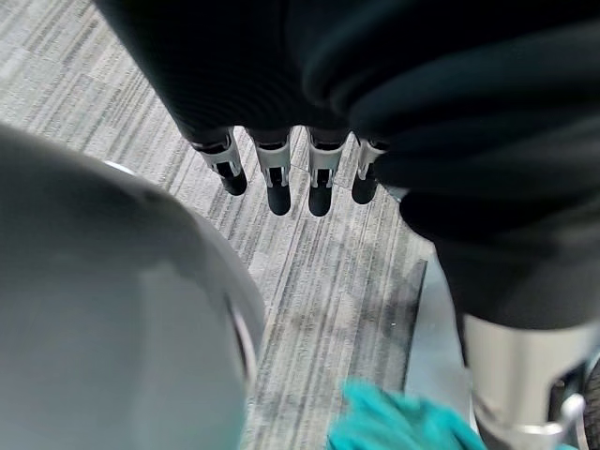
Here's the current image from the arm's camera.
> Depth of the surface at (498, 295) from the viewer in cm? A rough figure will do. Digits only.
6
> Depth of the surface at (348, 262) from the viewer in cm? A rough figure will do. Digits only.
61
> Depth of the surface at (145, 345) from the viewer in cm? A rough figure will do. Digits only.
10
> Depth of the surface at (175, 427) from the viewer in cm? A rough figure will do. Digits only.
11
